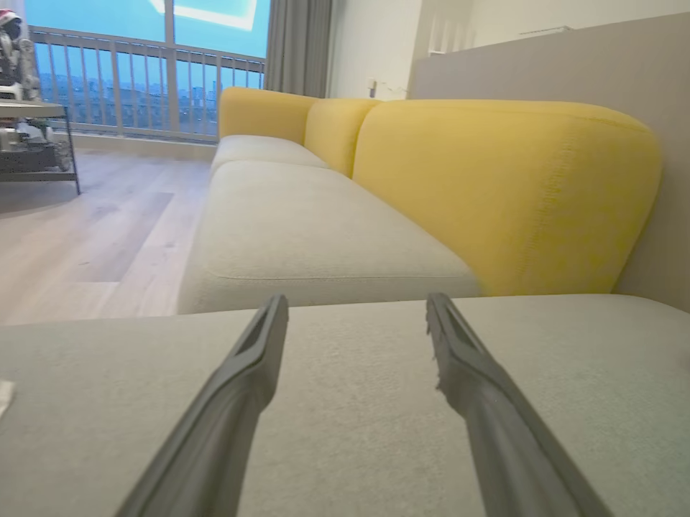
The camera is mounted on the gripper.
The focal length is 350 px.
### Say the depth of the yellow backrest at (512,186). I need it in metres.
About 0.697m.

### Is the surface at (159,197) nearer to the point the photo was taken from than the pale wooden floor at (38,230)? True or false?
False

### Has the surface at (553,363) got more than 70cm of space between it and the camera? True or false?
False

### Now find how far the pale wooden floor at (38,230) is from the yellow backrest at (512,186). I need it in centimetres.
The distance is about 177.7cm.

